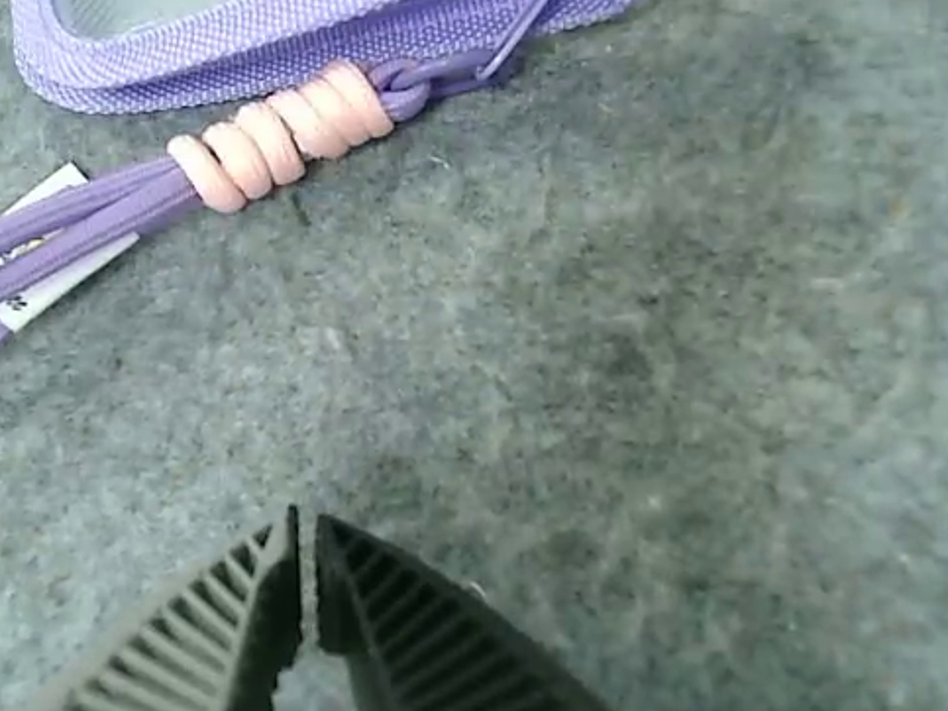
Q: gripper aperture needed for the pink coil? Tell me briefly.
A: It's about 0.015m across.
Q: How much does the pink coil measure along its longest side? Tell me briefly.
A: 0.038m, roughly.
